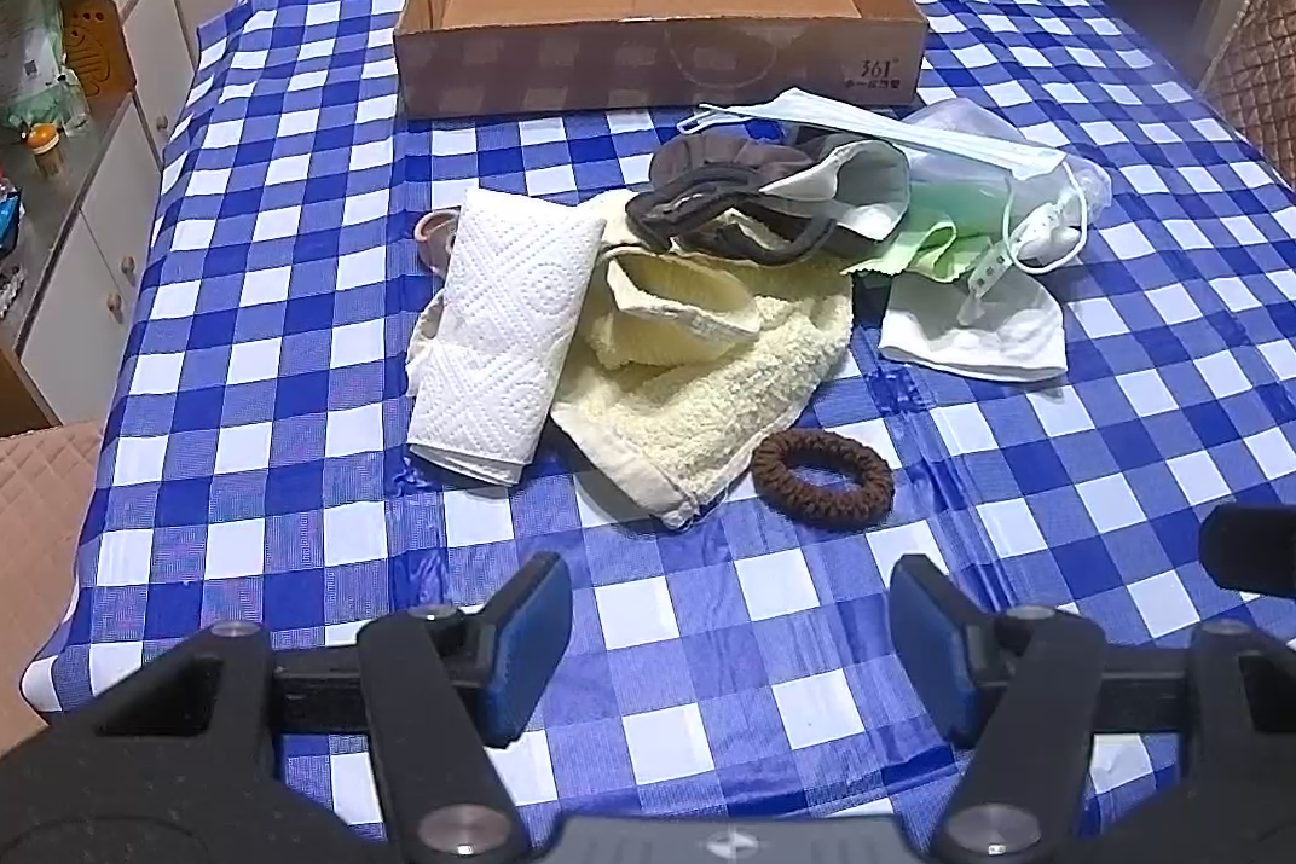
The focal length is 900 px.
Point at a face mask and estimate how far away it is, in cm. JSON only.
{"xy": [878, 125], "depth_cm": 43.1}
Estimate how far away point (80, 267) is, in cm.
96.5
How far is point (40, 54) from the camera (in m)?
0.972
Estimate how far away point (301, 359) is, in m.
0.408
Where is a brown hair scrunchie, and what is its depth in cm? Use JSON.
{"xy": [823, 475], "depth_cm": 38.2}
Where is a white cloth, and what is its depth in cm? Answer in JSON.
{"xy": [987, 330], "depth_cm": 43.2}
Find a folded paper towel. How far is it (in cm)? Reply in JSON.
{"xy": [503, 336], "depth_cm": 36.1}
